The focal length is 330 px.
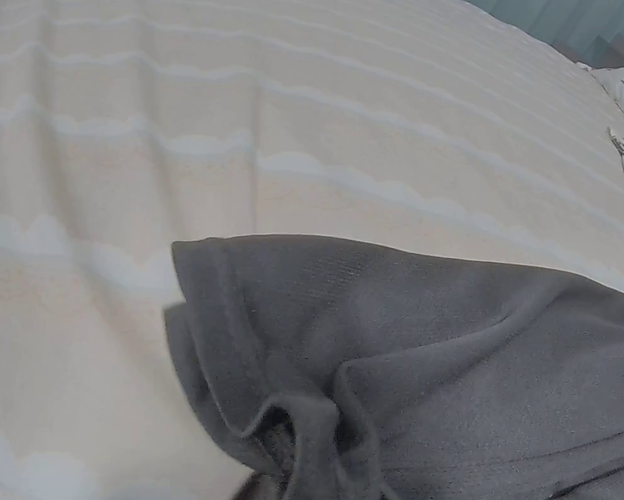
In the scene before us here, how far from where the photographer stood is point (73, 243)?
4.19 inches

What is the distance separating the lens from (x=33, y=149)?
127 millimetres

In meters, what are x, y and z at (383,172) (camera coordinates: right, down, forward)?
(0.038, -0.043, 0.177)

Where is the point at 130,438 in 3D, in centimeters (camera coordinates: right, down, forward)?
(-5.2, 5.1, 7.5)

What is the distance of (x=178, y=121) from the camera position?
0.526ft

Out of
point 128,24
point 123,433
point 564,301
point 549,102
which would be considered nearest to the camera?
point 123,433

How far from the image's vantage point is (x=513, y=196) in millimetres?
206

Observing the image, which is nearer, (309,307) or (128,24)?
(309,307)

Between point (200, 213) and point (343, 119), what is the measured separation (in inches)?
4.53

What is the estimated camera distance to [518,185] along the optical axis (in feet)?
0.71

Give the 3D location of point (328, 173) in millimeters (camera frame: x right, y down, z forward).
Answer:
(8, -38, 163)

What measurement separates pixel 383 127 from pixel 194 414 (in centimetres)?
19.2

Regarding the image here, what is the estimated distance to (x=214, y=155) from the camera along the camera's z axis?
0.495 ft

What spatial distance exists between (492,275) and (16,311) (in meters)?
0.21

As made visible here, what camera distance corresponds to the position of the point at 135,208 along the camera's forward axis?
122 mm

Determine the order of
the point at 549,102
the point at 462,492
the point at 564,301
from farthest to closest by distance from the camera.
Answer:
the point at 549,102
the point at 564,301
the point at 462,492

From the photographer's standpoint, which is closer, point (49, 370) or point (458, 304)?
point (49, 370)

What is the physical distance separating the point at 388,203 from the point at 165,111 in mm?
126

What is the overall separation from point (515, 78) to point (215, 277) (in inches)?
20.67

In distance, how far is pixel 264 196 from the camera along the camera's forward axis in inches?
5.61

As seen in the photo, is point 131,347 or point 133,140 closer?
point 131,347

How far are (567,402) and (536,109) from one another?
373 mm

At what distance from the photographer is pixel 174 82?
0.18m
